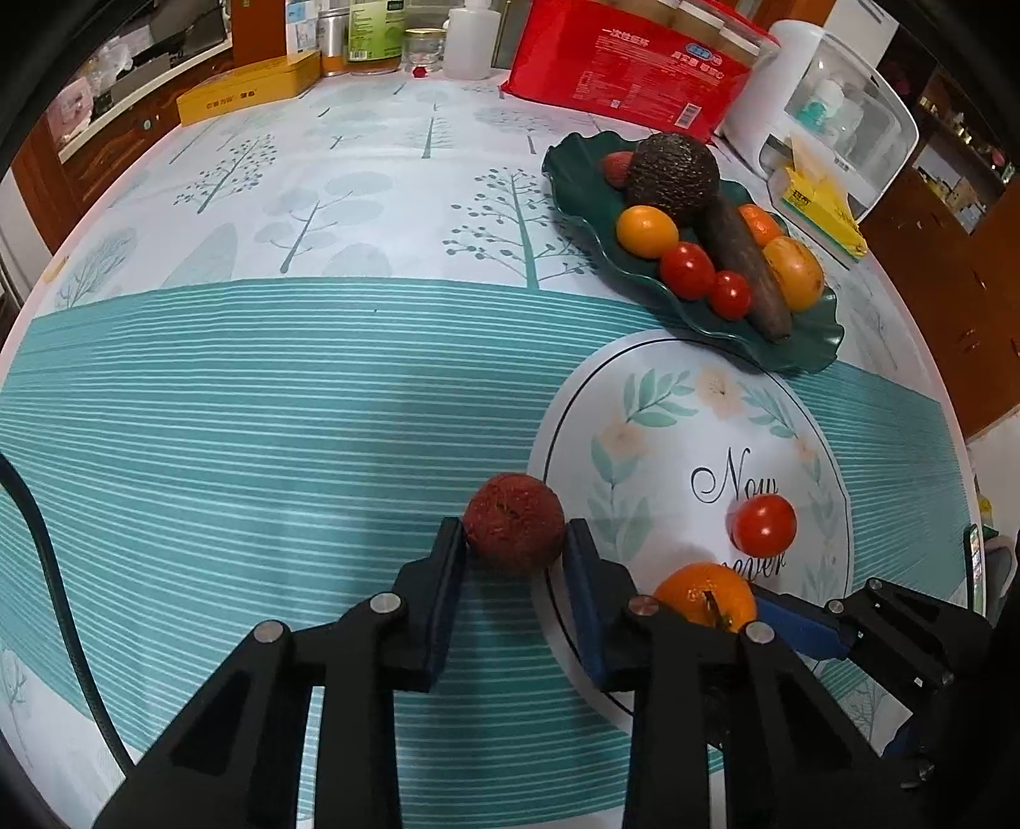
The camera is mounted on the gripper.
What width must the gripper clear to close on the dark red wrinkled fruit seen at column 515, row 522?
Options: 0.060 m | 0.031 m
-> 0.031 m
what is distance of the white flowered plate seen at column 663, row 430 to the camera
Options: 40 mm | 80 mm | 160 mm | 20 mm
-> 160 mm
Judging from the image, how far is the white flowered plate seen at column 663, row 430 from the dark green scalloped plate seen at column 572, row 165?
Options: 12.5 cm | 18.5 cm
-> 18.5 cm
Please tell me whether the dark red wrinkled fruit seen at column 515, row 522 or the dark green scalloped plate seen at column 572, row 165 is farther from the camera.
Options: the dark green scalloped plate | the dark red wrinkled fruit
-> the dark green scalloped plate
